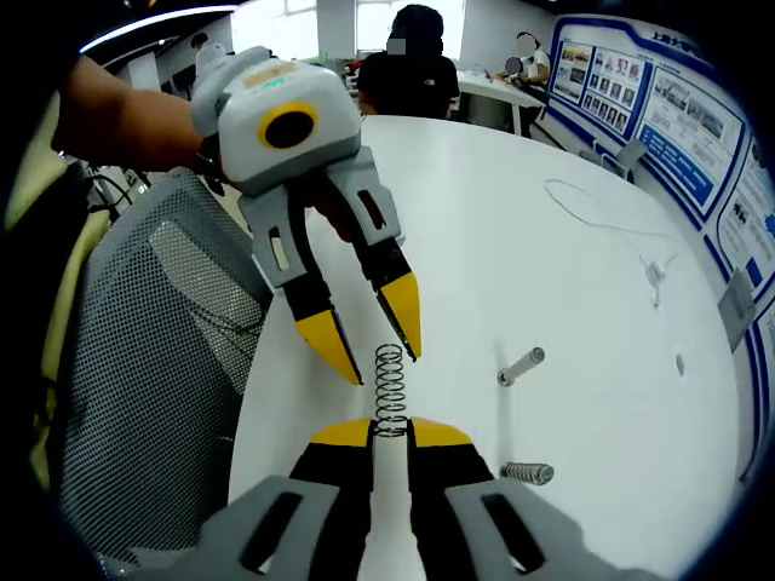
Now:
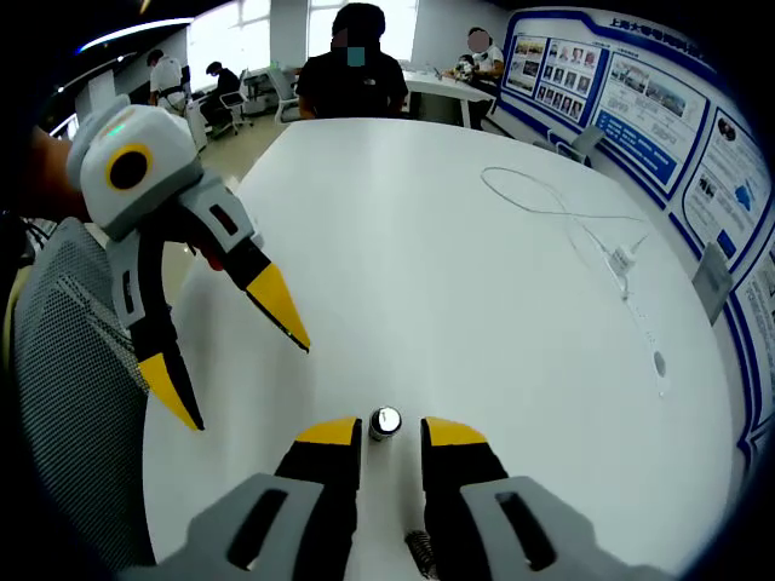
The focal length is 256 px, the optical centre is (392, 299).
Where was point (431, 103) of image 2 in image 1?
[482, 105]
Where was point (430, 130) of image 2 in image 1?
[494, 137]
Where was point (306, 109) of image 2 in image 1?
[367, 104]
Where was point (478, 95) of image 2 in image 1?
[529, 100]
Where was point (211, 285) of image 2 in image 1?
[321, 257]
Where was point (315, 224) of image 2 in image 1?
[415, 215]
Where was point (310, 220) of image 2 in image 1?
[410, 211]
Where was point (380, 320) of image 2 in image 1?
[480, 299]
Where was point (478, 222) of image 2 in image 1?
[546, 229]
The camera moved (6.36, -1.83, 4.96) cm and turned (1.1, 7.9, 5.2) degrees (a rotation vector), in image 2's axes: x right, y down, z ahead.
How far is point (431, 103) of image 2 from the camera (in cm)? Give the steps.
In image 1: (482, 105)
Lens distortion: too large to triangulate
Estimated depth: about 195.3 cm
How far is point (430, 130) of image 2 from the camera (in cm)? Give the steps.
In image 1: (494, 137)
Lens distortion: too large to triangulate
Estimated depth: about 51.5 cm
